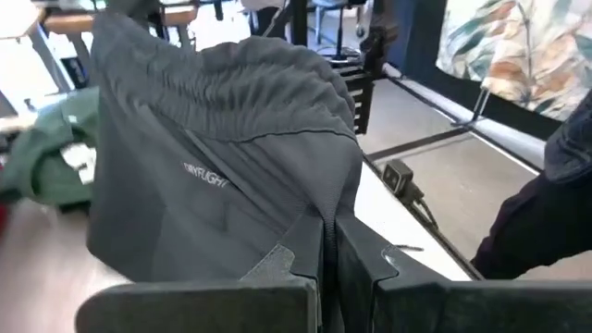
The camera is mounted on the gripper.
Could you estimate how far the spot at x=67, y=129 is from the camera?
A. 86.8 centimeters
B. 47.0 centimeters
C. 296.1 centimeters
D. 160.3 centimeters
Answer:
B. 47.0 centimeters
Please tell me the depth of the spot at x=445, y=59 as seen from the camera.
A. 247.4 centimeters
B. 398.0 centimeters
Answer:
A. 247.4 centimeters
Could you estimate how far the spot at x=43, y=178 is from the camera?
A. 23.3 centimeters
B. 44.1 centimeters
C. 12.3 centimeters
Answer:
B. 44.1 centimeters
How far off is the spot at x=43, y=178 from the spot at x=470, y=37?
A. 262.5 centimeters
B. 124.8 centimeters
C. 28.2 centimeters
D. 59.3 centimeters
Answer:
A. 262.5 centimeters
